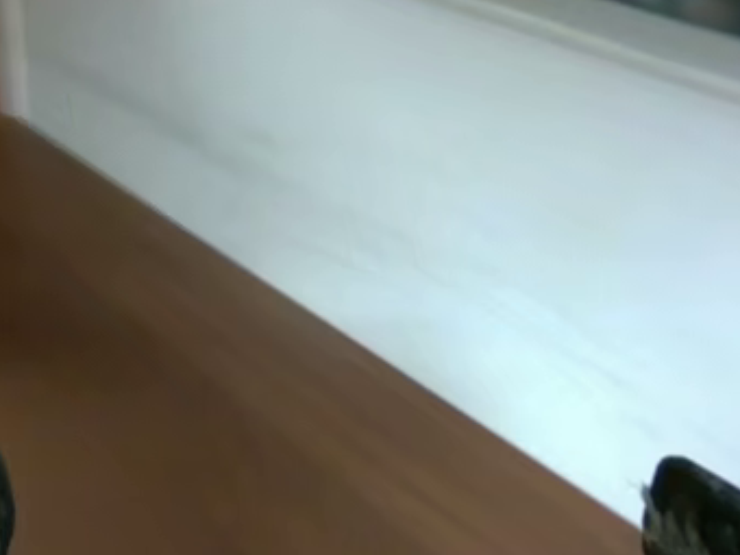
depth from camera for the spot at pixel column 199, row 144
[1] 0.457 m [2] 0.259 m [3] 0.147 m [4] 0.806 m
4
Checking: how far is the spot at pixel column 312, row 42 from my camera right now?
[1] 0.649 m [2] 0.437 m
1
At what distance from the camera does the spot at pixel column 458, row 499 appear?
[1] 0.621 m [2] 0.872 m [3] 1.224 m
1
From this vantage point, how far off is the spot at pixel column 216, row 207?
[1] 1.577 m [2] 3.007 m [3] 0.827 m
3
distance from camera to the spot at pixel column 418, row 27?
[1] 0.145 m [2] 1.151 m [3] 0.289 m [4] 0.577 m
4
